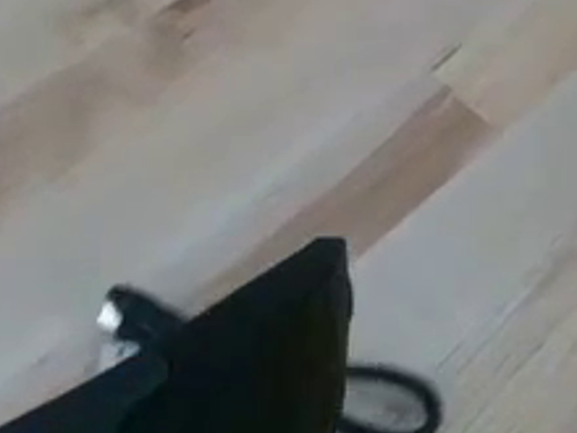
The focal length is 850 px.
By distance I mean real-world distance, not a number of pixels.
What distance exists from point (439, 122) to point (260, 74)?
2.83 inches

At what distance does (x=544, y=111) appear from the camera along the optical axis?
0.33 meters

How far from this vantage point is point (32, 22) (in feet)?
1.15

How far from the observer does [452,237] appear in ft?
1.00

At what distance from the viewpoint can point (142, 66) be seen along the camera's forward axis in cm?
34.1

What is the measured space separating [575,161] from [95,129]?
18.0 centimetres

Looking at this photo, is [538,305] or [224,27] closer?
[538,305]

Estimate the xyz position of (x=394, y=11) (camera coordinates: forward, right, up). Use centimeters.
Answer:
(34.8, 4.4, 8.5)

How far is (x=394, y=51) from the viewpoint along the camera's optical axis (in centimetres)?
34.0

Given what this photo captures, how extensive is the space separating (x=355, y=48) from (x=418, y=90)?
0.03 meters

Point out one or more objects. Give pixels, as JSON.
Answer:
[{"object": "black cable", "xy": [386, 408]}]

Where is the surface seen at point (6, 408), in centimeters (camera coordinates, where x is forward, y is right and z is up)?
(29.1, -8.4, -5.7)

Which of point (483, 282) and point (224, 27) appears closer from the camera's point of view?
point (483, 282)

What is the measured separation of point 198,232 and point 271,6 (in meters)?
0.10

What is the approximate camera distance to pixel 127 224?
31.4 centimetres

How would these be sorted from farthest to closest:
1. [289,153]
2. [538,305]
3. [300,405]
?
[289,153]
[538,305]
[300,405]

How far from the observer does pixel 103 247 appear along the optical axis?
1.023ft

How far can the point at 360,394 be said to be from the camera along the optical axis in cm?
28.5
